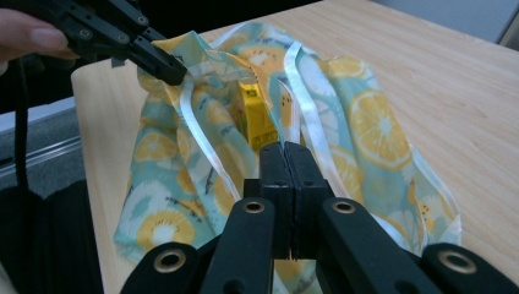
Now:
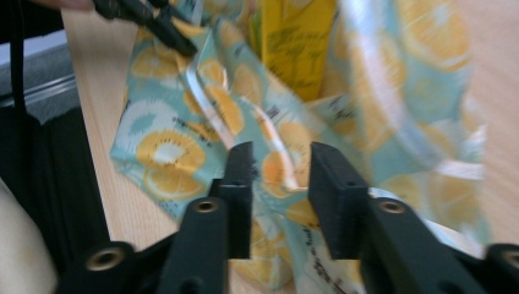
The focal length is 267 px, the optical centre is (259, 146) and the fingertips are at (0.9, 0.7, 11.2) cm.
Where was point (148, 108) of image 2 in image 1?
[145, 190]
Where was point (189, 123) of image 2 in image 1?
[181, 200]
